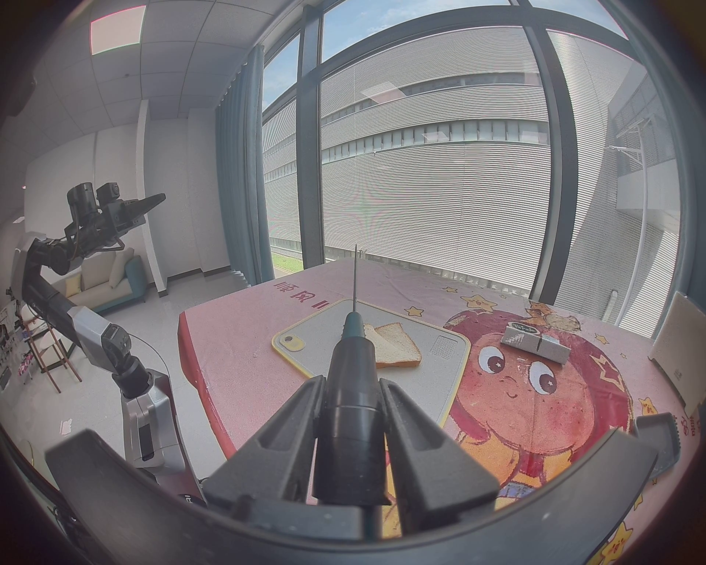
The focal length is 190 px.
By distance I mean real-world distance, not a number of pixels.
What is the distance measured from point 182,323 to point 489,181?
1.136 meters

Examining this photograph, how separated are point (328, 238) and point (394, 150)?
0.801 meters

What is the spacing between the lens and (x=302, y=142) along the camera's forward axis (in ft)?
3.660

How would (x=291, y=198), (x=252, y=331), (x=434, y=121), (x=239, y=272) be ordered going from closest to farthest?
(x=252, y=331) < (x=434, y=121) < (x=291, y=198) < (x=239, y=272)

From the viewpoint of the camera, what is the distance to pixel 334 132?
43.54 inches

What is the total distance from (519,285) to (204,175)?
359.0 cm

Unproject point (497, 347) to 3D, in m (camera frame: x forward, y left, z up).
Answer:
(0.250, -0.229, -0.105)

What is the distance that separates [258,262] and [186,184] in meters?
1.988

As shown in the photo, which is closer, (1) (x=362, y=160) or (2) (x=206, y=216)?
(1) (x=362, y=160)

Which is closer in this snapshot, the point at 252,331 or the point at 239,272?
the point at 252,331

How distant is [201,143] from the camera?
190.8 centimetres

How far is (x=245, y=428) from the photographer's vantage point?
15.0cm

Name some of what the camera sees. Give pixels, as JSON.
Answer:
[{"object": "knife", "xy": [353, 397]}]

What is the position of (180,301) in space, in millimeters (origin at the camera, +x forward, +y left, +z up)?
(1894, 2146, -250)

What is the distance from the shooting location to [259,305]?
0.394 m

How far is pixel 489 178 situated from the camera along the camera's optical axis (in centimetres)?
65.9

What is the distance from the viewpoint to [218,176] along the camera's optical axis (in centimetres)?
210.3

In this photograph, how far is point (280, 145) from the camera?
1.441 metres
